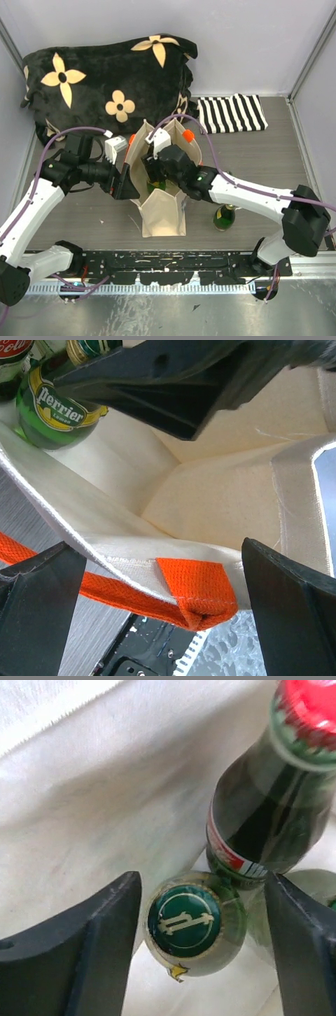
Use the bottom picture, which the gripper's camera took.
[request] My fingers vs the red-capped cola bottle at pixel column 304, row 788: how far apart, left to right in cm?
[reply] That's 3.4 cm to the right.
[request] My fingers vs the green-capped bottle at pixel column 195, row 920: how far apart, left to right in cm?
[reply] That's 0.2 cm to the left.
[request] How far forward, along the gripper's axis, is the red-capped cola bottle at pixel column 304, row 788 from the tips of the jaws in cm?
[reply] The red-capped cola bottle at pixel column 304, row 788 is 0.6 cm ahead.
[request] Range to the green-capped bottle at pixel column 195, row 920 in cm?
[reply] Estimated at 12.5 cm.
